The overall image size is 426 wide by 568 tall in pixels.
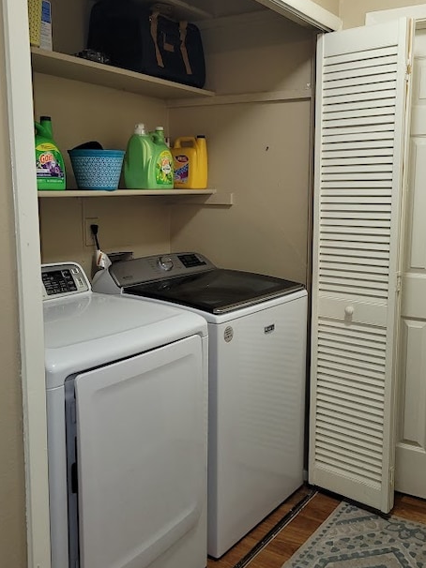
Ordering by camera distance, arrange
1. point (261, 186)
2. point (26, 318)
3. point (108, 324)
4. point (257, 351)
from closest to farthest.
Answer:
1. point (26, 318)
2. point (108, 324)
3. point (257, 351)
4. point (261, 186)

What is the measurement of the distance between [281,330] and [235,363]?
1.14 feet

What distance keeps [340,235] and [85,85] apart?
4.08 ft

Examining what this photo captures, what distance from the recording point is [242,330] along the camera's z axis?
2.22m

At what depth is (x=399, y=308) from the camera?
2.44 meters

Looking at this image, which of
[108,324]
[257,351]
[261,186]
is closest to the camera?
[108,324]

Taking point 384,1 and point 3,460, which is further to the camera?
point 384,1

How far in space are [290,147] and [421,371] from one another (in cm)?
118

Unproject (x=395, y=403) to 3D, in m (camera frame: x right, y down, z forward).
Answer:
(0.79, 0.52, 2.52)

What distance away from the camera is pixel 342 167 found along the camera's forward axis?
8.10 feet

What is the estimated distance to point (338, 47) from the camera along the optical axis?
241 cm

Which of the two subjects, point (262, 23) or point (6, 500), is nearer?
point (6, 500)

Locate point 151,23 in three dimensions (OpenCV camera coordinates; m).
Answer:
(-0.25, -1.09, 2.46)

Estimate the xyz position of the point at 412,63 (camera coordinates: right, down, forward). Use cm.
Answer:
(80, -88, 232)

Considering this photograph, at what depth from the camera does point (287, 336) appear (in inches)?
98.8

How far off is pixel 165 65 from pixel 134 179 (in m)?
0.52

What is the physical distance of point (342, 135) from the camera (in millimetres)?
2457

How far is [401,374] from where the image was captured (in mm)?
2668

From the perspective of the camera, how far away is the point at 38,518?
1.49 metres

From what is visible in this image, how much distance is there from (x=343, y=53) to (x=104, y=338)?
1553 mm

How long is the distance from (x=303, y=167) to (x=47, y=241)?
45.6 inches

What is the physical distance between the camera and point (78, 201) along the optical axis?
2504 millimetres
